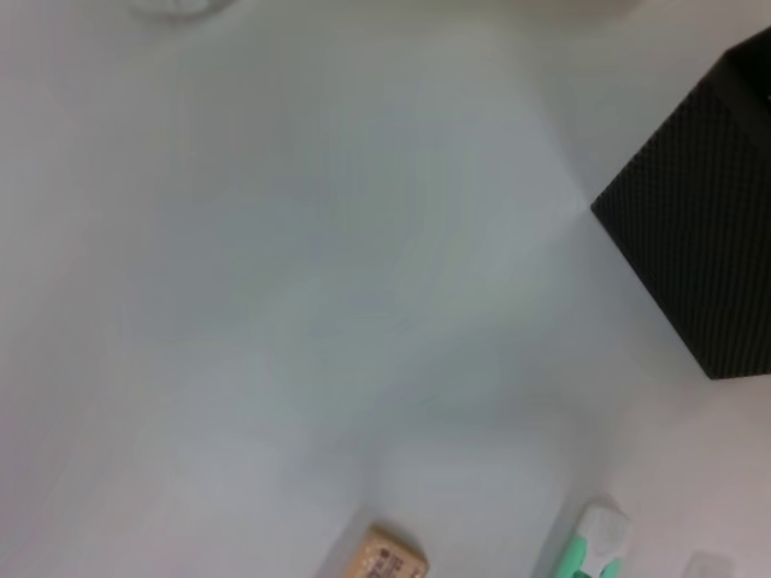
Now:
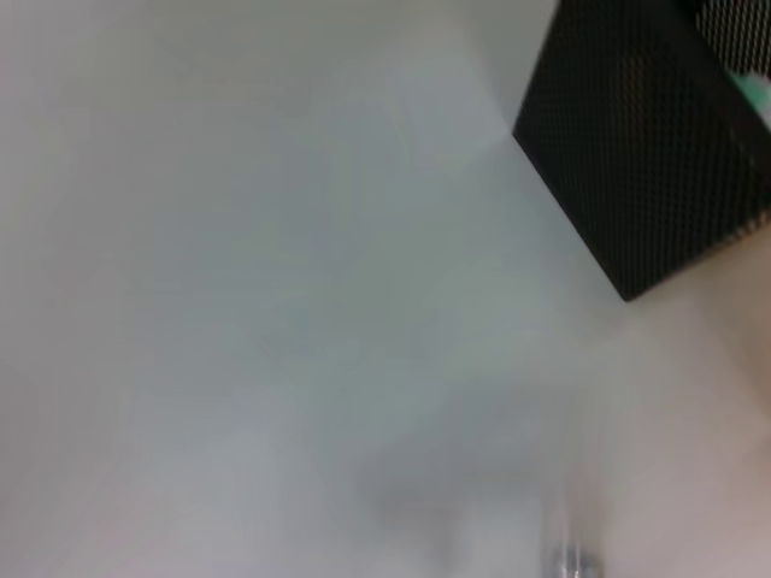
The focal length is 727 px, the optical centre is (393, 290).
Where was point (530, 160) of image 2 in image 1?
[611, 236]
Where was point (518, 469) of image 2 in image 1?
[612, 550]
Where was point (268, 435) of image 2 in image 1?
[365, 520]
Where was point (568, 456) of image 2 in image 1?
[659, 535]
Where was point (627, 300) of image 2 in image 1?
[712, 378]
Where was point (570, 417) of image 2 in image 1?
[660, 496]
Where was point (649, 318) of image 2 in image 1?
[734, 395]
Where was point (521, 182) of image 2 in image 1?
[601, 258]
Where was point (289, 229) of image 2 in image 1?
[374, 311]
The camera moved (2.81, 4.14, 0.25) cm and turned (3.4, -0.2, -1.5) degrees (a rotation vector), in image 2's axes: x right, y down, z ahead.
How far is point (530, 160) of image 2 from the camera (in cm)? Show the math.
Same point in image 1: (611, 236)
Lens distortion: small
Without the rotation = (611, 236) rotated by (-3.4, 0.2, 1.5) degrees = (614, 285)
Parallax in y = 285 − 160 = 125 px
Pixels from centre = 285 − 290 = -5 px
Depth = (focal length × move down − pixels from centre × move ahead) ÷ parallax = (727 × 4.14 − (-5) × 0.25) ÷ 125 = (3009.78 − (-1.25)) ÷ 125 = 3011.03 ÷ 125 = 24.1 cm
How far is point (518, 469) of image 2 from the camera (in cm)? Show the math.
Same point in image 1: (612, 550)
Lens distortion: small
Without the rotation = (612, 550) rotated by (-3.4, 0.2, 1.5) degrees = (612, 606)
Parallax in y = 606 − 469 = 137 px
Pixels from centre = 606 − 290 = 316 px
Depth = (focal length × move down − pixels from centre × move ahead) ÷ parallax = (727 × 4.14 − 316 × 0.25) ÷ 137 = (3009.78 − 79) ÷ 137 = 2930.78 ÷ 137 = 21.4 cm
